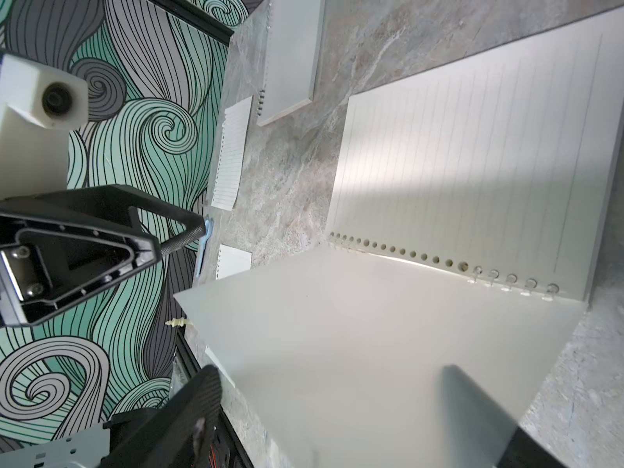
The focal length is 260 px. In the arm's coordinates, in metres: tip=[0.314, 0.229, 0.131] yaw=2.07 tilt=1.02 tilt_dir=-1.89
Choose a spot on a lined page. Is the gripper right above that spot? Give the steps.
Lined page: pixel (473, 179)
Where the gripper would land: (466, 342)
Gap right in the picture ≈ 0.016 m
Gap up in the picture ≈ 0.104 m
Picture right, in the arm's axes = (cos(yaw), sin(yaw)) = (cos(2.07), sin(2.07)) = (-0.479, 0.878)
Picture up, in the arm's axes = (-sin(yaw), cos(yaw)) = (-0.878, -0.479)
Move = gap right * picture right + gap up * picture up = 0.016 * (-0.479, 0.878) + 0.104 * (-0.878, -0.479) = (-0.099, -0.036) m
Goal = tip + move = (0.314, 0.229) + (-0.099, -0.036) = (0.215, 0.193) m
Distance to move = sqrt((-0.099)^2 + (-0.036)^2) = 0.105 m
Lined up (within 0.02 m)? 0.105 >= 0.02, so no
